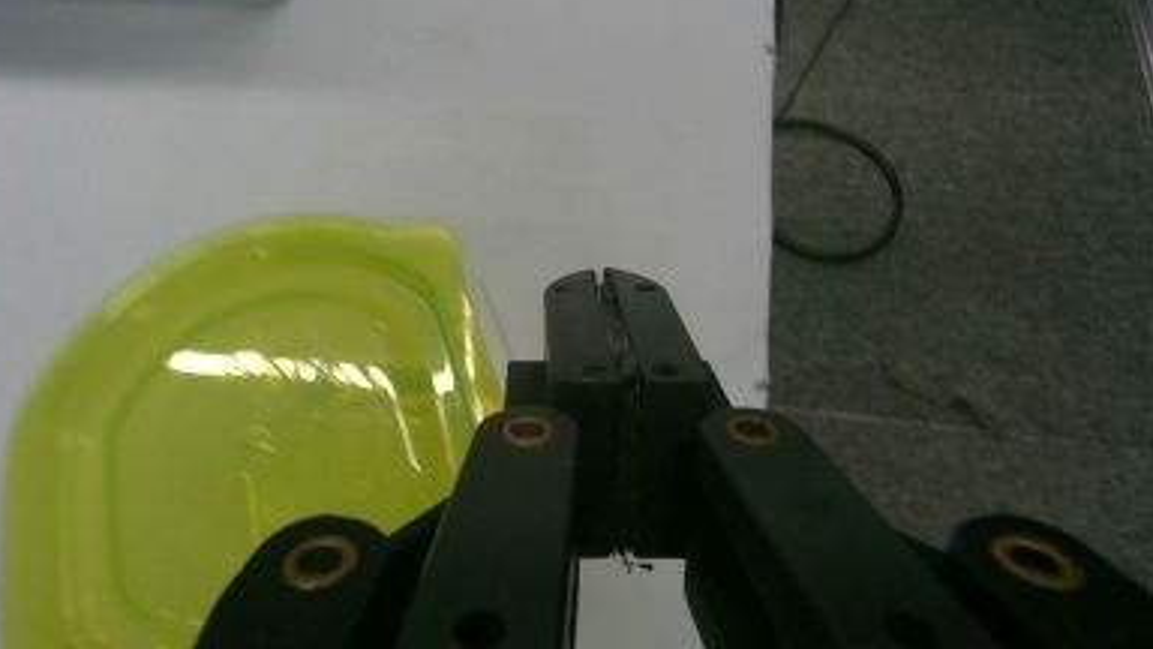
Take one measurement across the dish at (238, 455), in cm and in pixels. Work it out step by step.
Physical size: about 16.3 cm
Edge pixels: (5, 551), (466, 287)
Size in pixels = sqrt((466 - 5)^2 + (551 - 287)^2) = 531 px
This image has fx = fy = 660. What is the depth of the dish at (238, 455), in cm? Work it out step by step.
Depth = focal length * physical size / size in pixels = 660 * 16.3 / 531 = 20.3 cm
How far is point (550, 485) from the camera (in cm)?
6.4
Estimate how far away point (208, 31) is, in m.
0.28
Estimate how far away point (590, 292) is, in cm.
11.2
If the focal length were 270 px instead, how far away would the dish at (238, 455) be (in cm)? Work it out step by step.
Depth = focal length * physical size / size in pixels = 270 * 16.3 / 531 = 8.3 cm
